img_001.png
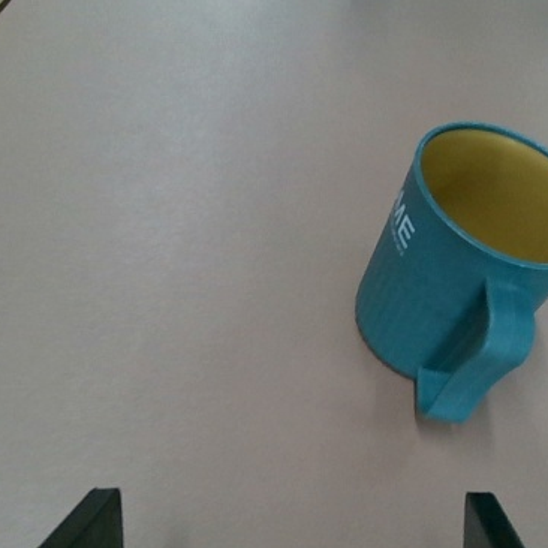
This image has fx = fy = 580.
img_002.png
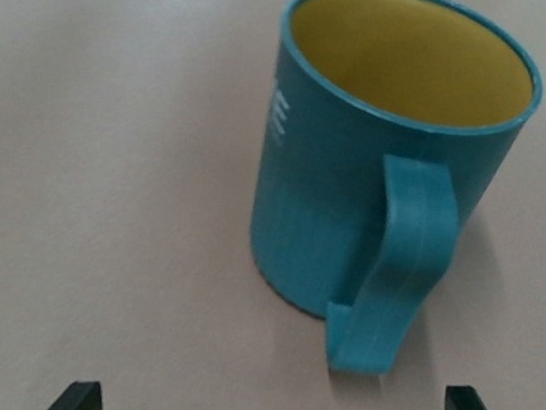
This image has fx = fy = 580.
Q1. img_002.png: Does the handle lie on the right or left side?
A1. Right

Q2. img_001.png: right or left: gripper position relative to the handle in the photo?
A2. Left

